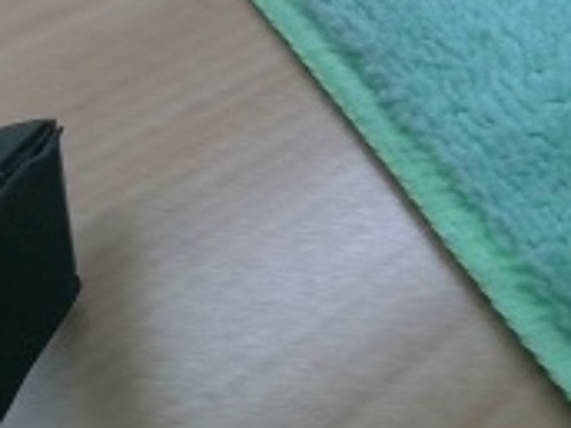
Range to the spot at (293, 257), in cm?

10.5 cm.

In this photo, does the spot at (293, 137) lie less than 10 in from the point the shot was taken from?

Yes.

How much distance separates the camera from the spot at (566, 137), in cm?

9.8 cm.

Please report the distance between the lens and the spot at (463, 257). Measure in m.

0.103 m.

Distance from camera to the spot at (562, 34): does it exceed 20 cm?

No.

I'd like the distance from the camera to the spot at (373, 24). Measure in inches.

4.2 in.

